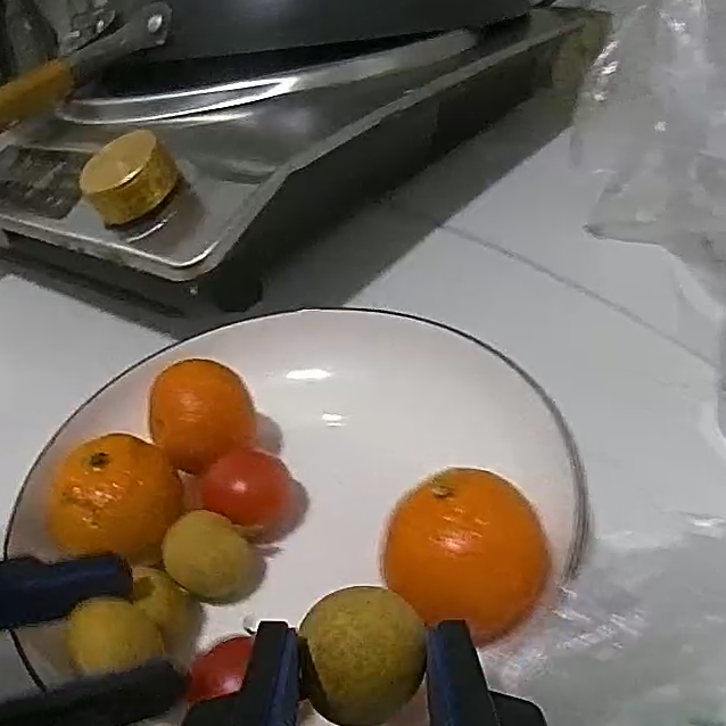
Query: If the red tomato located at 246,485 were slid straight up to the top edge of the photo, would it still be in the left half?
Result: yes
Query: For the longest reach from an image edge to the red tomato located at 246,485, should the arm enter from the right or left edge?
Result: right
